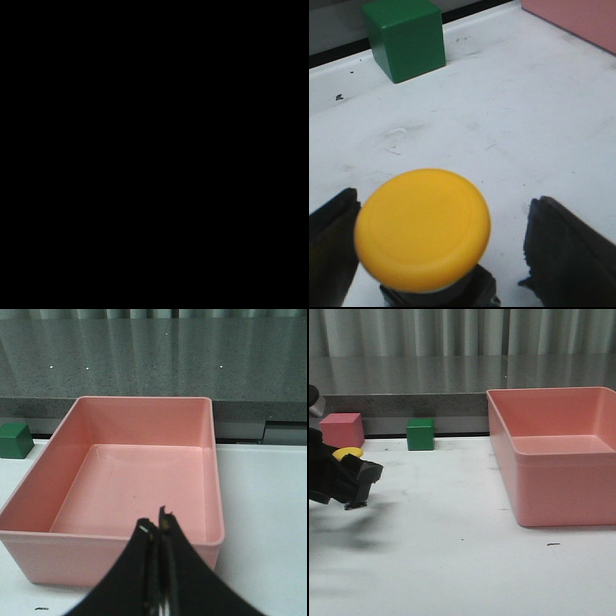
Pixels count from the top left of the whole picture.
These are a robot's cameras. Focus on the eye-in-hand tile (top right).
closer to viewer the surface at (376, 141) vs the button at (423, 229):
button at (423, 229)
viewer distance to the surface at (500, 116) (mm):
241
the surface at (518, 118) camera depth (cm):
24
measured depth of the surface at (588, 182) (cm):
20
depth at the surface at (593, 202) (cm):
19
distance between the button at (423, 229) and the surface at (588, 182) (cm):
13
